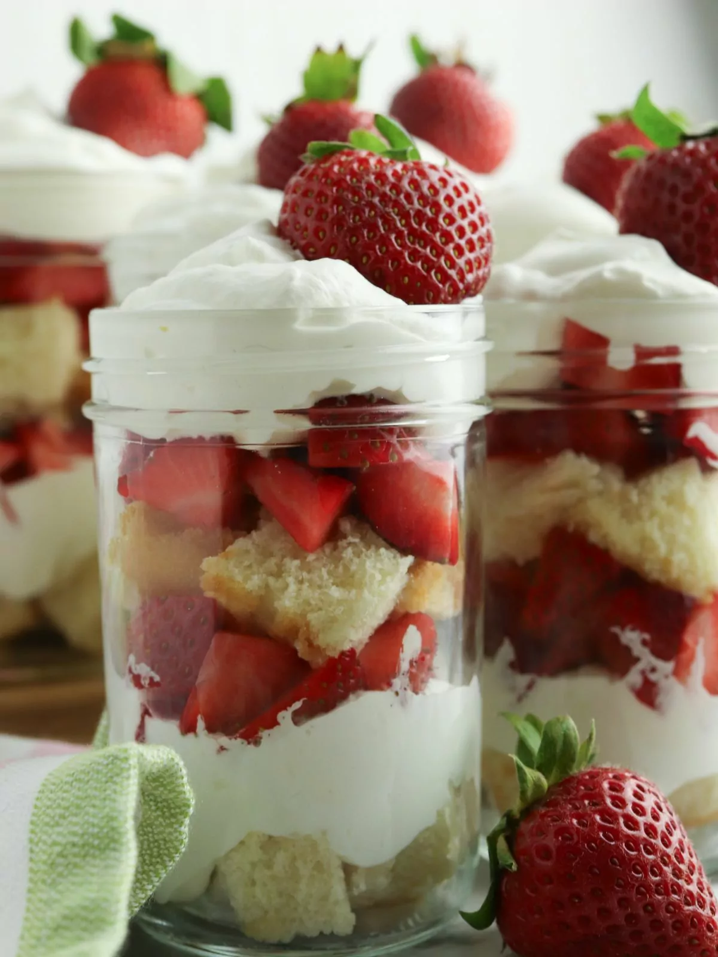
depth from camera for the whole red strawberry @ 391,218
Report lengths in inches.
13.3
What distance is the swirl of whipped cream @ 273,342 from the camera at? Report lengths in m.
0.317
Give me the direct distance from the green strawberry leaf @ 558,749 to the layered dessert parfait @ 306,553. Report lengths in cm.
5.9
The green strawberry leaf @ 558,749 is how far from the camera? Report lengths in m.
0.336
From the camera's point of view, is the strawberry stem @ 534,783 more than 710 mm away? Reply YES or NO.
NO
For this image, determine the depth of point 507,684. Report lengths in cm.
37.5
